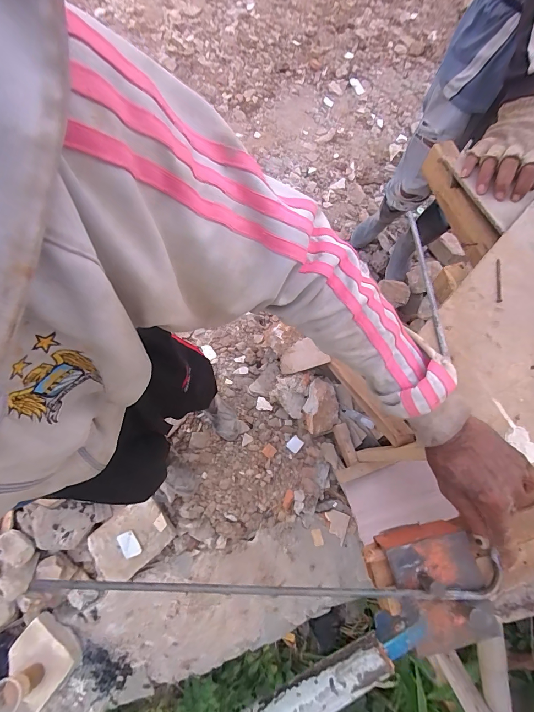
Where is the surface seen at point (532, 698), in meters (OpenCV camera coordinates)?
(1.015, 1.309, 1.225)

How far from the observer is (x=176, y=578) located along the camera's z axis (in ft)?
3.934

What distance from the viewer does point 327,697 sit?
24.5cm

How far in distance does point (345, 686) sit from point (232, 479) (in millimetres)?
1103

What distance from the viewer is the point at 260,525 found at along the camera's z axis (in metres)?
1.250

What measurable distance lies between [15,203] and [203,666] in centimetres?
155.5

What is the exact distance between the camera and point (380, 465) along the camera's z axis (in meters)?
1.169

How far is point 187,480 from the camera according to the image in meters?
1.233

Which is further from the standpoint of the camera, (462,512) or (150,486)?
(150,486)

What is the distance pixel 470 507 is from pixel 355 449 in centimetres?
99.0

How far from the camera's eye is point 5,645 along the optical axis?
1125 mm

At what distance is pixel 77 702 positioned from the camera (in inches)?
43.78

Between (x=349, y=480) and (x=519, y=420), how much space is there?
917 millimetres

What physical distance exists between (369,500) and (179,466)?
0.715 m

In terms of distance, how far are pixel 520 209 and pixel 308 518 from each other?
3.827 ft

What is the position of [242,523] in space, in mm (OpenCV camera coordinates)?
(-95, 650, 1243)

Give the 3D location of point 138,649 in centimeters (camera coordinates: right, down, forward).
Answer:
(-46.0, 105.1, 114.8)

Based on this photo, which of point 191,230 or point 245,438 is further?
point 245,438

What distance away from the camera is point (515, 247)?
47.2 cm

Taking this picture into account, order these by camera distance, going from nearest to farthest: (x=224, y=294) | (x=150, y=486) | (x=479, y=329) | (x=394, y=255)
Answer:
(x=224, y=294), (x=479, y=329), (x=150, y=486), (x=394, y=255)

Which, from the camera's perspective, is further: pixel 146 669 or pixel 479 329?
pixel 146 669

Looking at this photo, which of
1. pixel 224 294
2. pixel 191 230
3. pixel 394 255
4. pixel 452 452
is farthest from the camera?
pixel 394 255

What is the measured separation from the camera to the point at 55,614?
3.868 ft
